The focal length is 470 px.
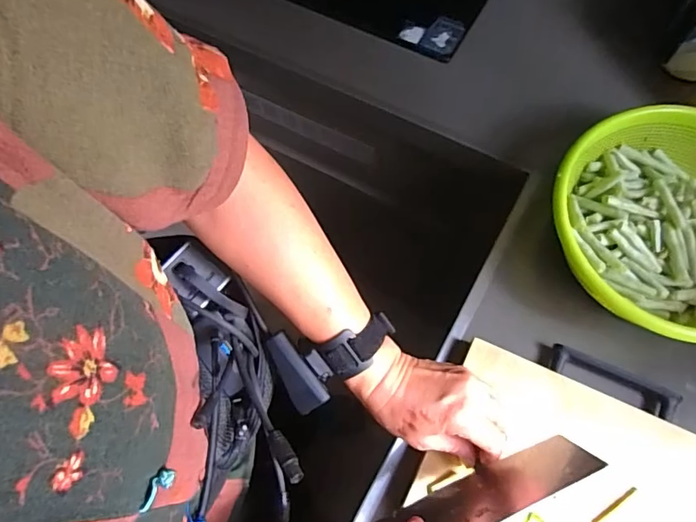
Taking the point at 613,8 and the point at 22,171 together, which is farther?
the point at 613,8

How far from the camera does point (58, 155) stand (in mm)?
202

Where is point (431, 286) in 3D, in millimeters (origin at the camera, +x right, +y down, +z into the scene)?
(179, 56, 986)

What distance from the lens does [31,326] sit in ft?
0.563

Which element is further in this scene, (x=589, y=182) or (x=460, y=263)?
(x=460, y=263)

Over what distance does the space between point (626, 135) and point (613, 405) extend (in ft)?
0.937

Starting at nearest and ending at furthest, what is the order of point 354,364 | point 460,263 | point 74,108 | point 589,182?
point 74,108 < point 354,364 < point 589,182 < point 460,263

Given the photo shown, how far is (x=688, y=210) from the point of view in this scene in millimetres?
459

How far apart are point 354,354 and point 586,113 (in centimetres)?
42.5

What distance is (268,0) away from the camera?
0.692 meters

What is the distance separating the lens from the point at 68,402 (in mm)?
181

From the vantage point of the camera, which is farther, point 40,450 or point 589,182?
point 589,182

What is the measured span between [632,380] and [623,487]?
102 millimetres

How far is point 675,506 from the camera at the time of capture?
38.3 centimetres

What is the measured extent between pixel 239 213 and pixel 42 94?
0.153 meters

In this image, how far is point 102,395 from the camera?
0.192m

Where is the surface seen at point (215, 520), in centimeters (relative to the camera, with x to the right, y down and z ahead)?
(-10.2, 20.2, 36.2)

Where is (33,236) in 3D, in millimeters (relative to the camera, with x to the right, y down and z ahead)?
(-111, -8, 179)

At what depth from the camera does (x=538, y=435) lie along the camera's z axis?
40.3 centimetres

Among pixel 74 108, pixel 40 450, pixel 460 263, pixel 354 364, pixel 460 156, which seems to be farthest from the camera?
pixel 460 263

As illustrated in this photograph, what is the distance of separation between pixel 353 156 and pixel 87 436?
0.641 metres

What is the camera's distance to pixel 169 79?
22.9cm

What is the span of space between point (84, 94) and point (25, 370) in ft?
0.355
